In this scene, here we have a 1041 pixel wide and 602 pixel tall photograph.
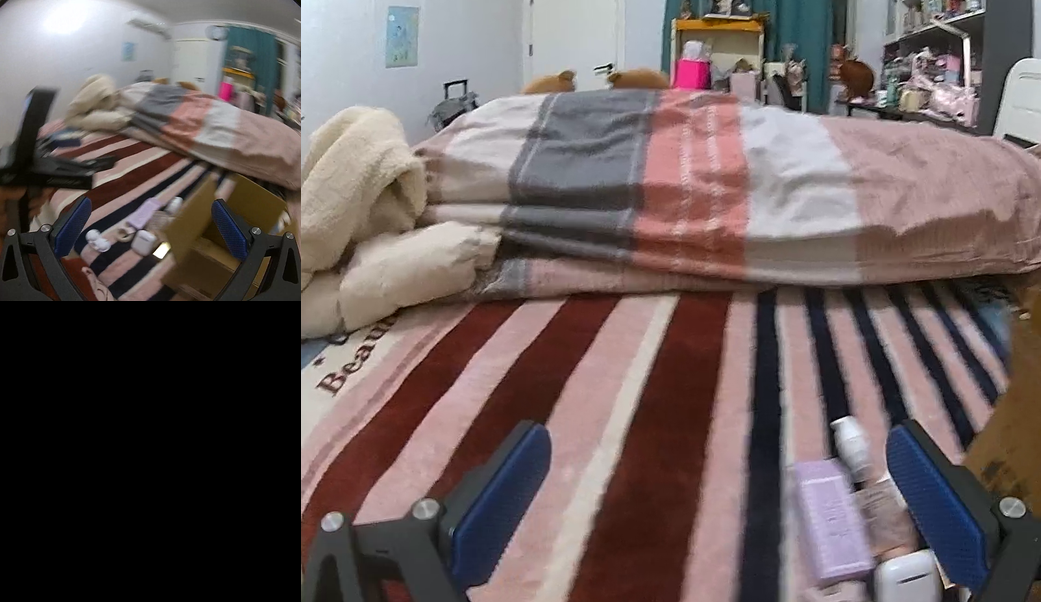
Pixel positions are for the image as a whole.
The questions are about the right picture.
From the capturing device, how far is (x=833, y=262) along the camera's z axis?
51.8cm

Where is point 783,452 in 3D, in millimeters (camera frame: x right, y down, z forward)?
(94, 130, 314)

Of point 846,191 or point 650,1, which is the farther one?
point 650,1

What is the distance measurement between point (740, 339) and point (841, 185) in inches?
10.91

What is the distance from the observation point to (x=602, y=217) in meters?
0.538

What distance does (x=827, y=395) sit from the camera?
0.373 m

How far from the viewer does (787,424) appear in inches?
13.44

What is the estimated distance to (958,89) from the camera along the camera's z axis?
1189 millimetres

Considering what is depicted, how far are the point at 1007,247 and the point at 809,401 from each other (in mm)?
441

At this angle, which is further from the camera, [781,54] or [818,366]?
[781,54]

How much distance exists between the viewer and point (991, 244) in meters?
0.463

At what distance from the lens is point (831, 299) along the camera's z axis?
54.9 cm

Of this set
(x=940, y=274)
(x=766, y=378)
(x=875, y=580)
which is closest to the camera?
(x=875, y=580)

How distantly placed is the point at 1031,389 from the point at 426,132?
2791 mm

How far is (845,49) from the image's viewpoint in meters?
2.299

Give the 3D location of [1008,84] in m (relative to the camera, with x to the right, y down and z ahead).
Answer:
(1.236, -0.843, 0.920)

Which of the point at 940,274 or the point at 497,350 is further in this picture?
the point at 940,274

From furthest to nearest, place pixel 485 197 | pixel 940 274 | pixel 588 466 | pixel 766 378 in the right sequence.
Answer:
pixel 485 197, pixel 940 274, pixel 766 378, pixel 588 466

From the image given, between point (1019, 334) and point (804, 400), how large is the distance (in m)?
0.225

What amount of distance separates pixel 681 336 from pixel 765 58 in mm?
2640

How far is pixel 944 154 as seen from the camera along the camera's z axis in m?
0.515

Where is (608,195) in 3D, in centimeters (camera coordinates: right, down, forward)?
(-9.0, -14.6, 54.2)

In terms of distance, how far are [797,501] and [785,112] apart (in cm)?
65.3
